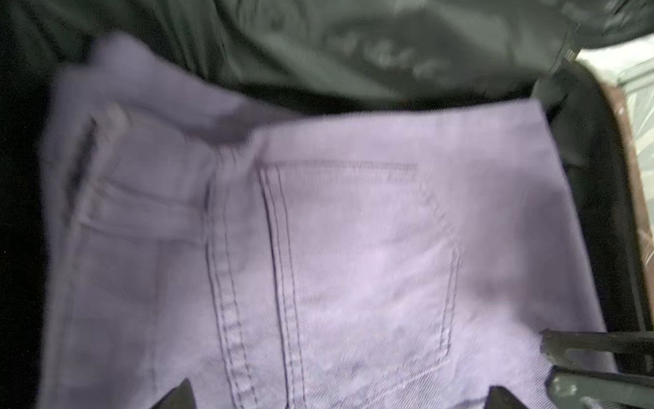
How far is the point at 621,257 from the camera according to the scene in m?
0.238

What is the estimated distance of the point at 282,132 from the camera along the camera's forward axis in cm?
17.7

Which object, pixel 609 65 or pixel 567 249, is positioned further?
pixel 609 65

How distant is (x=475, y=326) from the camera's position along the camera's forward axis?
0.210 meters

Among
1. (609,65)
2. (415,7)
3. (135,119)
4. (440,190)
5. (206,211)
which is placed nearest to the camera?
(135,119)

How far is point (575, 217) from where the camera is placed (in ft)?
0.806

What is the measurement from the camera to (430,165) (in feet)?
0.743

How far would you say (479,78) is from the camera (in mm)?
238

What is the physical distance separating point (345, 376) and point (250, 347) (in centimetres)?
5.2

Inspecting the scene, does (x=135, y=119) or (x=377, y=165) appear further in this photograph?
(x=377, y=165)

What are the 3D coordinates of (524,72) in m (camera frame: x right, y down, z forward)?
(0.142, -0.088, 0.235)

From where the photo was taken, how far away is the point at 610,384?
145 mm

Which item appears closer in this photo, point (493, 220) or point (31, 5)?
point (31, 5)

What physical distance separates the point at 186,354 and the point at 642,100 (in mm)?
797

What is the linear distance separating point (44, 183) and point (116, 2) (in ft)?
0.246

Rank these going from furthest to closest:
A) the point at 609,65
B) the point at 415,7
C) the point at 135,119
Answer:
1. the point at 609,65
2. the point at 415,7
3. the point at 135,119

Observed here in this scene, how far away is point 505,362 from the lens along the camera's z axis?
21.6 centimetres

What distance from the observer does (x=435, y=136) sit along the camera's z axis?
0.236m

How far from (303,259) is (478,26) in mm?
166

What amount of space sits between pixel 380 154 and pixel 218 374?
14.2 centimetres

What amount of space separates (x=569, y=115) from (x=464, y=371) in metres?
0.210

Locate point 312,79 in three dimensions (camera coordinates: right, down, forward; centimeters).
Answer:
(-0.9, -7.6, 21.9)

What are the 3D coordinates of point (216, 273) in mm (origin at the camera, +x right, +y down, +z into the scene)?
(-48, 29, 146)
